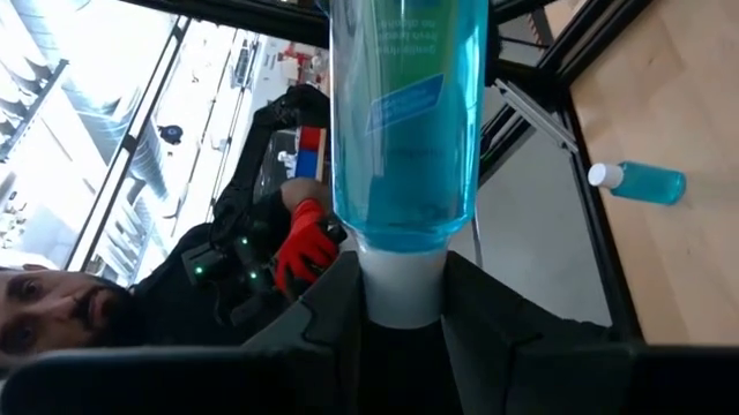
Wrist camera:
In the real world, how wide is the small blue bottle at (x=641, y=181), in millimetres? 36 millimetres
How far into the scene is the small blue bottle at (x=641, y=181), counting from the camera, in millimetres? 360 millimetres
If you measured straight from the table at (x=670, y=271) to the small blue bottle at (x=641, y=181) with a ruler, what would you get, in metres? 0.097 metres
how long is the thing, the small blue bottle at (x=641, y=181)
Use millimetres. 98 millimetres
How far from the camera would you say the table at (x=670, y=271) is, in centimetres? 37.0 centimetres
